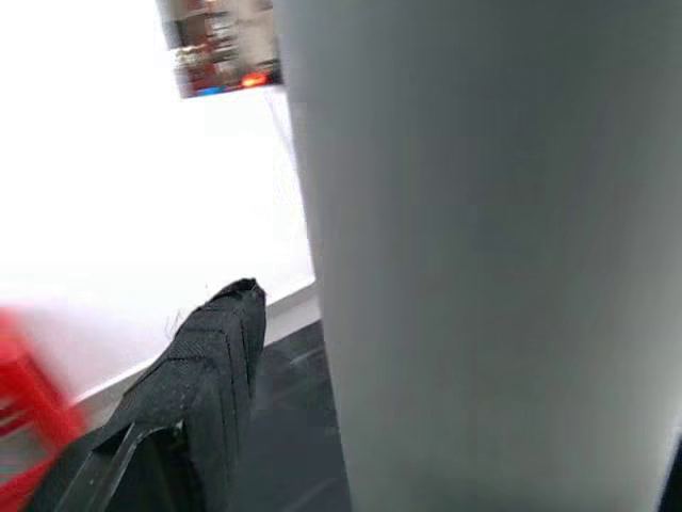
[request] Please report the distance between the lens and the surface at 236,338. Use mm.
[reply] It's roughly 82 mm from the lens.
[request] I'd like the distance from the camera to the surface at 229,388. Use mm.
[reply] Depth: 73 mm.
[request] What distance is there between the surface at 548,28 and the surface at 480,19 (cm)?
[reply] It comes to 0.6 cm.
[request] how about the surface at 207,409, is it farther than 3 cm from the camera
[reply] yep
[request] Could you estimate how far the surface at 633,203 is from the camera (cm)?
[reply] I'd estimate 3.9 cm.
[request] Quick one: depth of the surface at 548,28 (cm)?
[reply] Approximately 3.7 cm.
